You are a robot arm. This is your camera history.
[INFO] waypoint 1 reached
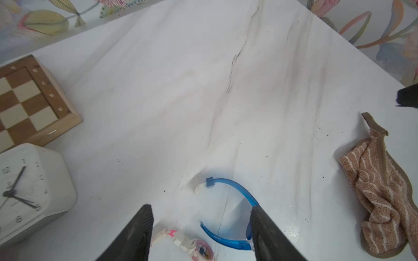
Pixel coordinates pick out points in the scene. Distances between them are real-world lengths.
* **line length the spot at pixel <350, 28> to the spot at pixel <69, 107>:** 674 mm
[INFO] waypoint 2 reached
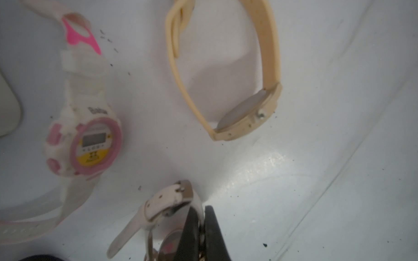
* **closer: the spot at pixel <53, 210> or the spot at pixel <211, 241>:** the spot at pixel <211, 241>
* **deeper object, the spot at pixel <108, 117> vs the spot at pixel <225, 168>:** the spot at pixel <225, 168>
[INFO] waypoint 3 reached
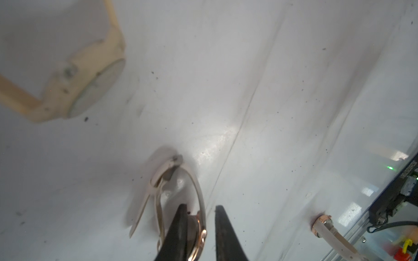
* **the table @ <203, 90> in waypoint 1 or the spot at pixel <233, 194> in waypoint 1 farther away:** the table @ <203, 90> in waypoint 1
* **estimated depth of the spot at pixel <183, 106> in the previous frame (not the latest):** 86 mm
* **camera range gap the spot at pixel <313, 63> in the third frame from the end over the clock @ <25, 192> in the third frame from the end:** 181 mm
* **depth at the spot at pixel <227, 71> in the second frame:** 84 mm
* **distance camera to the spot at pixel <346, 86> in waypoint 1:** 334 mm
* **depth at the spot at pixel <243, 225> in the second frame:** 111 mm
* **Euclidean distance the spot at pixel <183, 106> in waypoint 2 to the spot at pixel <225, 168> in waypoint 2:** 45 mm
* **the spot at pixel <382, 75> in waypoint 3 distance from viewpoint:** 165 mm
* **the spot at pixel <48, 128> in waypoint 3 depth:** 68 mm
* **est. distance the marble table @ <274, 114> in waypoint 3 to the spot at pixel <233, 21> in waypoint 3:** 67 mm
